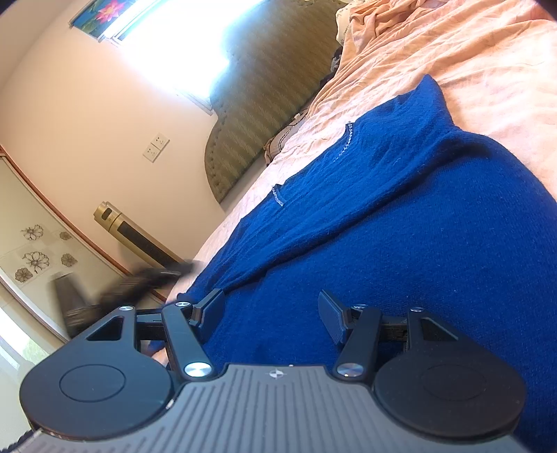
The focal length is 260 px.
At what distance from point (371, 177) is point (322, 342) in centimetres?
14.3

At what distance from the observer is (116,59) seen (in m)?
1.174

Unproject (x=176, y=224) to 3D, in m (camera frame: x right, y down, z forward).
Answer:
(-0.566, -0.046, 1.444)

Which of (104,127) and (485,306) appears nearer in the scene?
(485,306)

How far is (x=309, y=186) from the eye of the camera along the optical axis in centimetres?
31.2

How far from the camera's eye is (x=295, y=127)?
106.5 centimetres

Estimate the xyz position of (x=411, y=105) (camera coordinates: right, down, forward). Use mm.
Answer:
(141, -131, 216)

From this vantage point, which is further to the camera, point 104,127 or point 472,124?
point 104,127

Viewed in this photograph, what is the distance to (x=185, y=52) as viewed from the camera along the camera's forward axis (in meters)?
1.271

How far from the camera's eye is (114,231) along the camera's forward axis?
1.142 meters

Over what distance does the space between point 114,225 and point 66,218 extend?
0.547m

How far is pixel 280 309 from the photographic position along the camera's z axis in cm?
17.6

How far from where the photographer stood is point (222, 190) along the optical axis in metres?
1.441

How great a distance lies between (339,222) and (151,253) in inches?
48.47

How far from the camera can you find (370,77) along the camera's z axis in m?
0.432

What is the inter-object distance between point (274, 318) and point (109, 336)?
123 mm

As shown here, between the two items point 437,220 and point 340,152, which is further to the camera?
point 340,152

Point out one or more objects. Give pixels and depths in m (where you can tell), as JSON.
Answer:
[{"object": "blue knitted garment", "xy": [400, 223], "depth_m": 0.143}, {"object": "peach-covered bed", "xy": [487, 52]}]
